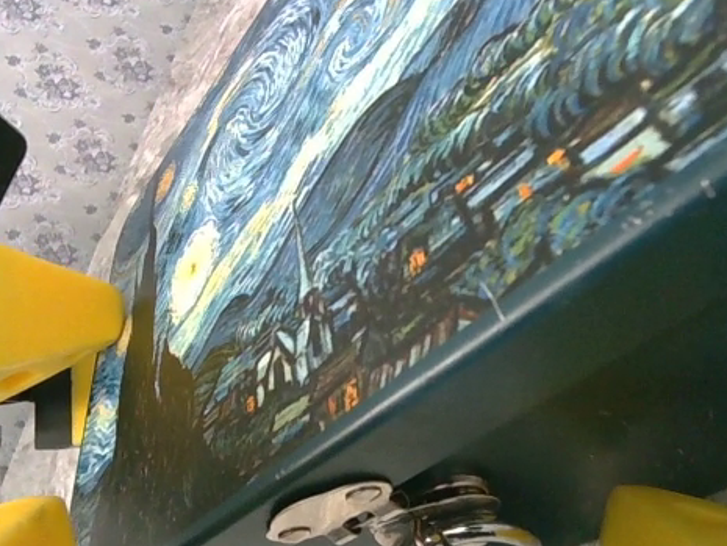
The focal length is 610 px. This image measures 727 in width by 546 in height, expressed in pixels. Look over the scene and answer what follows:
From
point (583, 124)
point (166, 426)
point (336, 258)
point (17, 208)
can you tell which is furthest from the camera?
point (17, 208)

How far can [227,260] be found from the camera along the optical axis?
115mm

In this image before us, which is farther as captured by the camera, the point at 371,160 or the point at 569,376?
the point at 371,160

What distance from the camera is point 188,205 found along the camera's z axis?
148 millimetres

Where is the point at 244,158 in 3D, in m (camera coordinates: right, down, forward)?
(-0.025, -0.024, 0.128)

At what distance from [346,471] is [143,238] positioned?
4.78 inches

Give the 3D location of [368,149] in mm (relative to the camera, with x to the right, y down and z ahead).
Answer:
(1, -18, 88)

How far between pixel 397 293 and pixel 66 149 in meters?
0.70

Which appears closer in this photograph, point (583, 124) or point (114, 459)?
point (583, 124)

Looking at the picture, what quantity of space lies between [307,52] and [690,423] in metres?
0.09

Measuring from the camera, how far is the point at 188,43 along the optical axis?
62.5 centimetres

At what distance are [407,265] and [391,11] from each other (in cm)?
4.9

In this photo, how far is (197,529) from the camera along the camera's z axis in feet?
0.28

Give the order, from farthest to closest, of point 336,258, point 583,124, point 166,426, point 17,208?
1. point 17,208
2. point 166,426
3. point 336,258
4. point 583,124

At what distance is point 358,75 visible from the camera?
99 mm

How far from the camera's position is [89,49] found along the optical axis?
26.57 inches

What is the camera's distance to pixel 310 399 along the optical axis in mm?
76

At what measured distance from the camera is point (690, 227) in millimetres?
49

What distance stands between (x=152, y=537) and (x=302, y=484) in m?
0.04

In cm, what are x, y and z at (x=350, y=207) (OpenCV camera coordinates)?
(-0.2, -0.9, 8.5)

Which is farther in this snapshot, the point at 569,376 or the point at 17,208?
the point at 17,208

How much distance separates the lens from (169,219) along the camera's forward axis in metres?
0.16

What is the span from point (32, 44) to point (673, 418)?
2.418 feet
